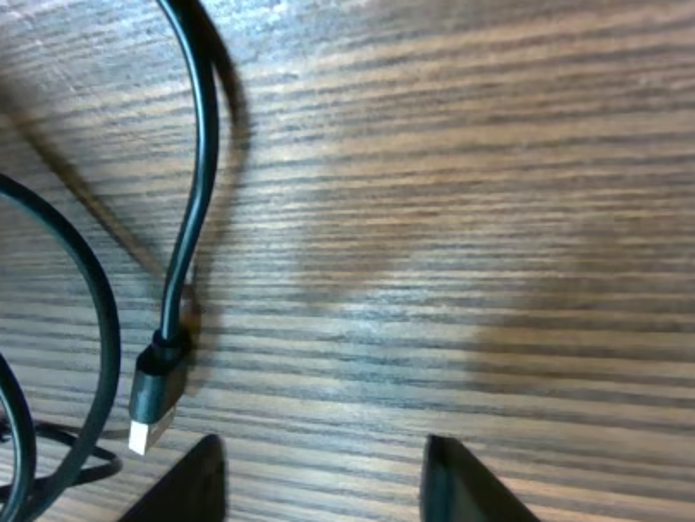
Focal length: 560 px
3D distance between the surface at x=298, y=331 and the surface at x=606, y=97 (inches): 2.7
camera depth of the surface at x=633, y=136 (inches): 2.8
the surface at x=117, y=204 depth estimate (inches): 4.2
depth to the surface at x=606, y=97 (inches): 2.7
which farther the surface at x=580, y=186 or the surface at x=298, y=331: surface at x=298, y=331
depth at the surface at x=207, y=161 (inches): 3.5
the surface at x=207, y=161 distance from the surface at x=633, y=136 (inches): 2.4
